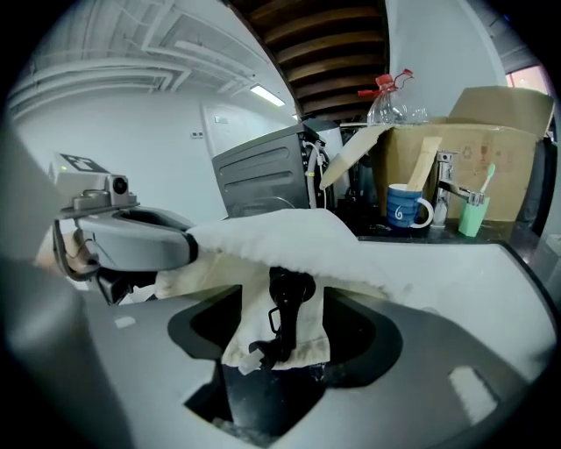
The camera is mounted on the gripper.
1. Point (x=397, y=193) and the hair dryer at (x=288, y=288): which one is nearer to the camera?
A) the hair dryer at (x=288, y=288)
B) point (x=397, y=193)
A)
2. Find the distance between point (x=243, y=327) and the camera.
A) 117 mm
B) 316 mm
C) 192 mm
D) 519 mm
A)
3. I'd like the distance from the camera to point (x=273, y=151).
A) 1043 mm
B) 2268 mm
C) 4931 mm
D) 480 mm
D)
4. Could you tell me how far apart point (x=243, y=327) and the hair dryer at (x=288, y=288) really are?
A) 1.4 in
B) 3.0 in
B)
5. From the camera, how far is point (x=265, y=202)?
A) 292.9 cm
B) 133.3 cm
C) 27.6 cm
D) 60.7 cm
D)
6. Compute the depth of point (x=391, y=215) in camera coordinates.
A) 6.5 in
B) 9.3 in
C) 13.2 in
B)
